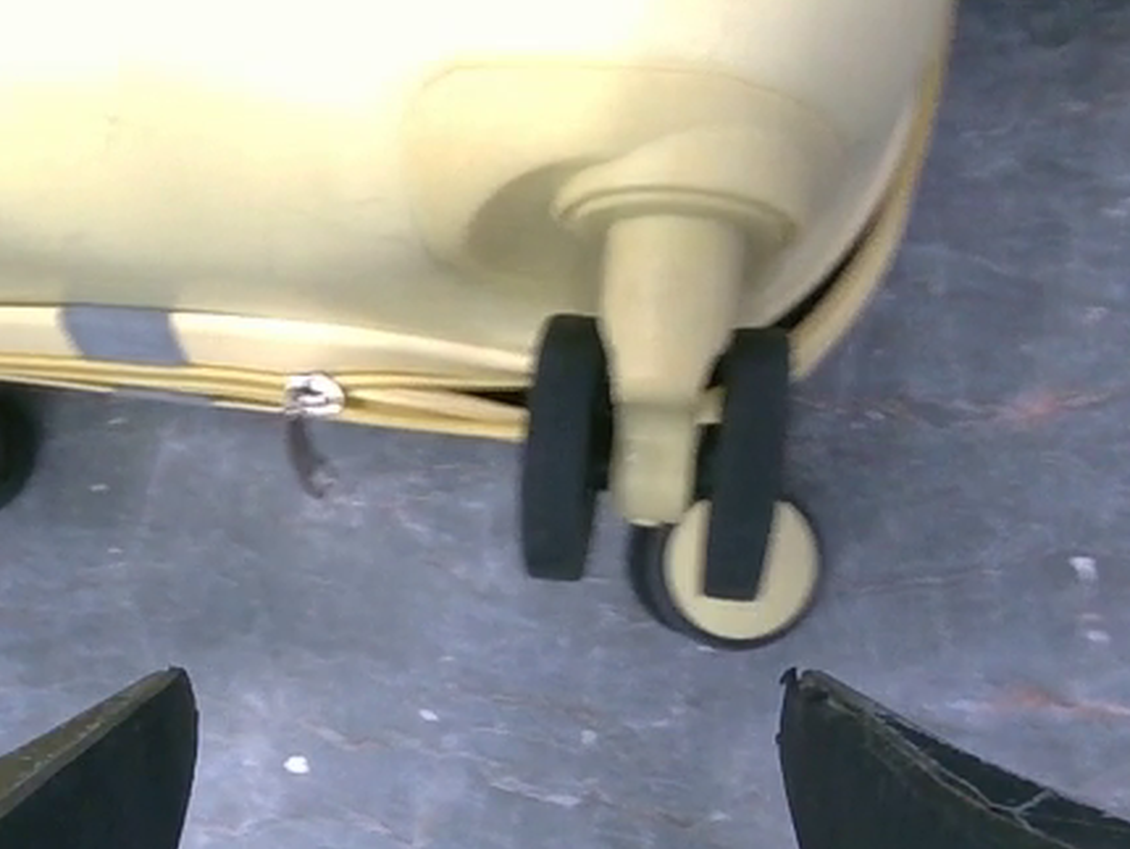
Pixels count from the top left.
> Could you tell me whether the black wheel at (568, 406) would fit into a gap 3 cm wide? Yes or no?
yes
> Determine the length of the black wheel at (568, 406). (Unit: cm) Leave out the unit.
5.1
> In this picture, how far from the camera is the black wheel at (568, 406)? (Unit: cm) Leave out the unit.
18.8
